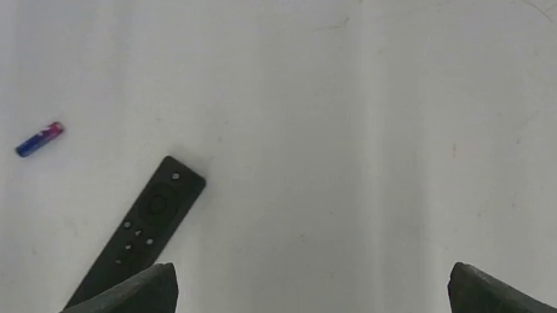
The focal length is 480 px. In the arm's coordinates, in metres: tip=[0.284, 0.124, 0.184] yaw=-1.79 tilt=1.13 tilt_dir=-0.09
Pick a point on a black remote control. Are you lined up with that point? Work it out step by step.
Black remote control: at (173, 187)
Spot straight below the gripper: (383, 302)
Error right in the image ≈ -0.146 m
Error up in the image ≈ 0.084 m
Image right, in the arm's axes = (cos(yaw), sin(yaw)) = (cos(-1.79), sin(-1.79)) = (-0.217, -0.976)
Image up, in the arm's axes = (-sin(yaw), cos(yaw)) = (0.976, -0.217)
Move = error right × image right + error up × image up = -0.146 × (-0.217, -0.976) + 0.084 × (0.976, -0.217) = (0.114, 0.124) m
Goal = tip + move = (0.284, 0.124) + (0.114, 0.124) = (0.398, 0.248) m
Length of the move = √(0.114² + 0.124²) = 0.168 m
Lined up (within 0.02 m)? 0.168 ≥ 0.02, so no
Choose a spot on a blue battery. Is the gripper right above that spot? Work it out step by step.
Blue battery: at (52, 132)
Spot straight below the gripper: (383, 302)
Error right in the image ≈ -0.264 m
Error up in the image ≈ 0.143 m
Image right, in the arm's axes = (cos(yaw), sin(yaw)) = (cos(-1.79), sin(-1.79)) = (-0.217, -0.976)
Image up, in the arm's axes = (-sin(yaw), cos(yaw)) = (0.976, -0.217)
Move = error right × image right + error up × image up = -0.264 × (-0.217, -0.976) + 0.143 × (0.976, -0.217) = (0.197, 0.227) m
Goal = tip + move = (0.284, 0.124) + (0.197, 0.227) = (0.481, 0.351) m
Length of the move = √(0.197² + 0.227²) = 0.301 m
Lined up (within 0.02 m)? 0.301 ≥ 0.02, so no
